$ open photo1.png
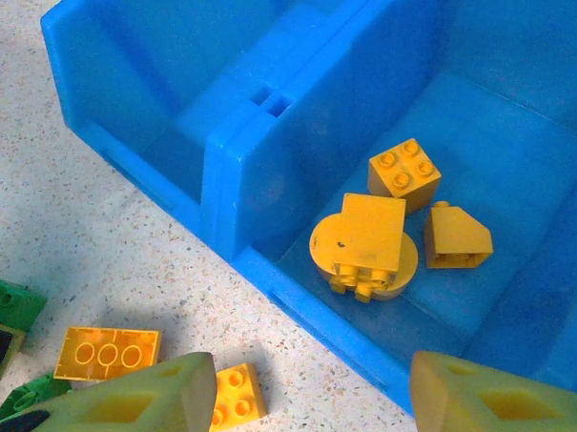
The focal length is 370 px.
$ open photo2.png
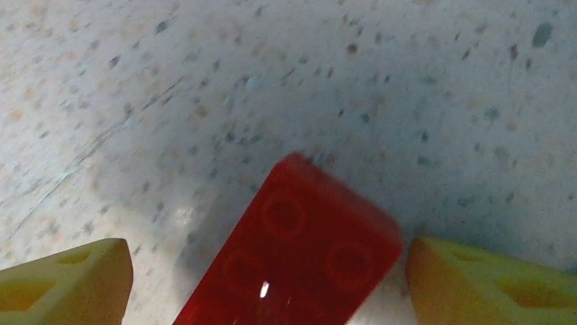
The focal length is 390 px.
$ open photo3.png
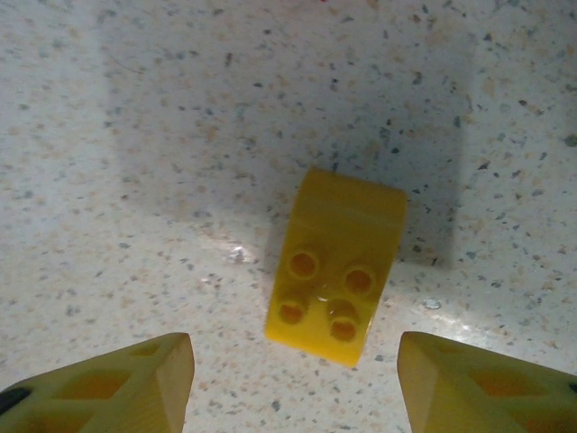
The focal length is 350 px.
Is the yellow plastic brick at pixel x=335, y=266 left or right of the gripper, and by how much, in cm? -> 1.2cm right
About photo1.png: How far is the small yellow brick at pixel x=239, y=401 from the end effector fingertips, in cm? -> approx. 13.7cm
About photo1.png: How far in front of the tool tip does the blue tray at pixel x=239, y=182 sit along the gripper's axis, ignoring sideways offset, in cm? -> approx. 9.0cm
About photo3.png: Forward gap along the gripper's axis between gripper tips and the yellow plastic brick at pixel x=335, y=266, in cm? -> approx. 1.7cm
